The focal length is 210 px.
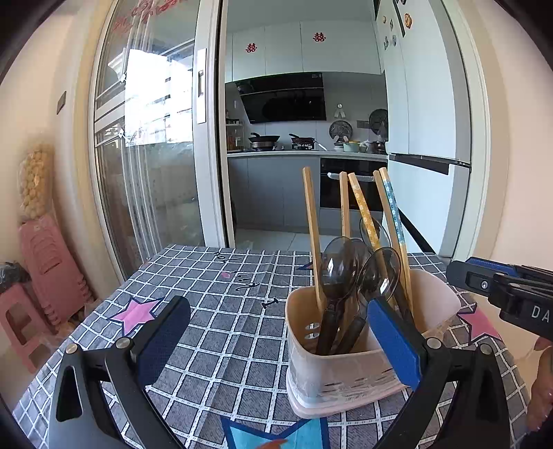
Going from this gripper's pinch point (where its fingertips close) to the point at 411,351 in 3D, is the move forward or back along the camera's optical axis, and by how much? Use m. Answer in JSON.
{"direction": "back", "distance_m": 0.071}

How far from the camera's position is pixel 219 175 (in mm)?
524

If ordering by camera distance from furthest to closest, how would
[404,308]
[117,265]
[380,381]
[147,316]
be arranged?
[117,265], [147,316], [404,308], [380,381]

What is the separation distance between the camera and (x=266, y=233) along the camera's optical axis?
210.3 cm

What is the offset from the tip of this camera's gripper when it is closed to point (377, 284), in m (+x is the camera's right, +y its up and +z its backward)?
(0.079, -0.003, -0.024)

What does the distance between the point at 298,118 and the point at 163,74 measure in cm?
190.7

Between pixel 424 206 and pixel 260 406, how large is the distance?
762 mm

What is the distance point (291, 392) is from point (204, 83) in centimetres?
62.8

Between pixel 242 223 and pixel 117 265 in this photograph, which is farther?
pixel 242 223

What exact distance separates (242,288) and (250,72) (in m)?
2.17

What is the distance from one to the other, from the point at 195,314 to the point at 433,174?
0.76 metres

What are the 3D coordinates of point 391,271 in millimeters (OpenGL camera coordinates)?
(89, -28, -151)

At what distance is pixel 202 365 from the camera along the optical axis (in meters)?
0.23

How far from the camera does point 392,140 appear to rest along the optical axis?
104.9 cm

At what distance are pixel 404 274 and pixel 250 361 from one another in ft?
0.70

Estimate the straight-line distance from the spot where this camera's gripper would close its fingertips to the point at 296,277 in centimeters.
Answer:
30.2

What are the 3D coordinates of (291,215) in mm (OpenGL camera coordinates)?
(116, 200, -2024)

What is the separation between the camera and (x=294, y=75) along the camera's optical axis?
1617mm

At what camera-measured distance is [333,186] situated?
181.3 cm

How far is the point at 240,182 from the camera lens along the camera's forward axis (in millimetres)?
2025

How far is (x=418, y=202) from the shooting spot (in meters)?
0.70

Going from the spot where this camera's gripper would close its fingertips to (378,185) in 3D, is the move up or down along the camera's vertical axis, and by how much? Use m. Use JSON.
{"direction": "up", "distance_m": 0.087}

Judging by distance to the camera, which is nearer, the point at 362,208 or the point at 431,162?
the point at 362,208

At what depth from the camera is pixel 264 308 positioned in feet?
1.12

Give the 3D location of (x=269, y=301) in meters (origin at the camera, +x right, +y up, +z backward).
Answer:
(-0.017, -0.113, -0.358)

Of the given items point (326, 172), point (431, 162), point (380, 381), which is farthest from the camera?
point (326, 172)
